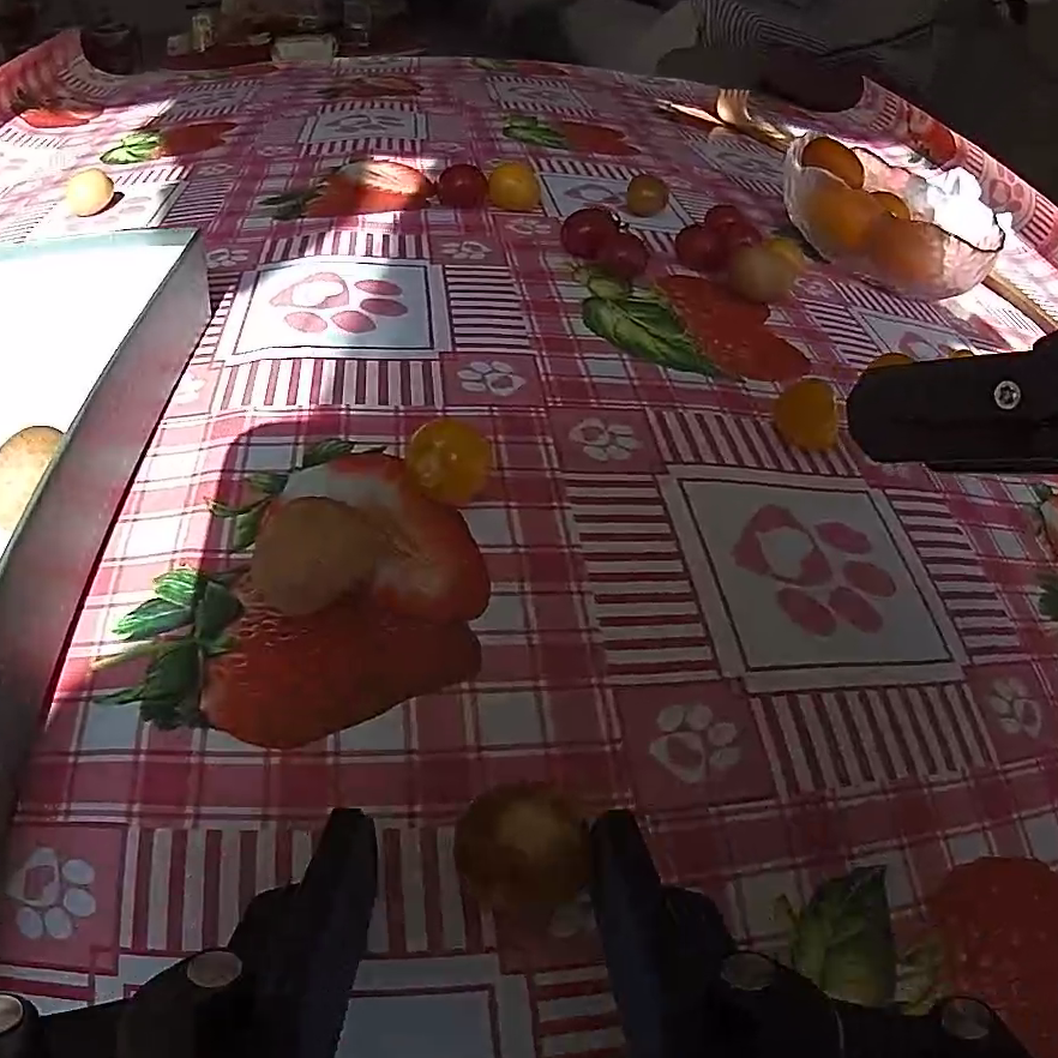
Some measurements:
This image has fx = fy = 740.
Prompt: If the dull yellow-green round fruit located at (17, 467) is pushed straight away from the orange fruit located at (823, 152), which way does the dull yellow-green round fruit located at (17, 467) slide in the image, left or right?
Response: left

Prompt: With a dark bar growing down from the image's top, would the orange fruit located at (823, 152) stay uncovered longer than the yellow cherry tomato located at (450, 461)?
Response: no

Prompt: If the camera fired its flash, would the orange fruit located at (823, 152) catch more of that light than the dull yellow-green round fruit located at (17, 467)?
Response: no

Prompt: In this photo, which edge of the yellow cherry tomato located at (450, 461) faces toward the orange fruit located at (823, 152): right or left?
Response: right

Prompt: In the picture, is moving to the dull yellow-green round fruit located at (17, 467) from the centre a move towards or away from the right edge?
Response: away from

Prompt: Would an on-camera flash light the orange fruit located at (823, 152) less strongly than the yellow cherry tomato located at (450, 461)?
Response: yes

